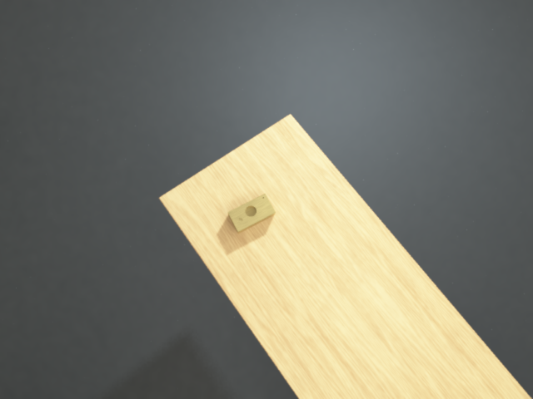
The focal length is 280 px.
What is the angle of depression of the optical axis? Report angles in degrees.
73
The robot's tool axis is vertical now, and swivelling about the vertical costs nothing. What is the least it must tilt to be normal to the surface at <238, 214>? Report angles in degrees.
1
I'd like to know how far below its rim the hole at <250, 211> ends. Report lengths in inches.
0.8
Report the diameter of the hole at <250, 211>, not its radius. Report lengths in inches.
1.4
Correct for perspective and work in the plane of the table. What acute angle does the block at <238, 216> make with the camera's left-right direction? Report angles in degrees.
29
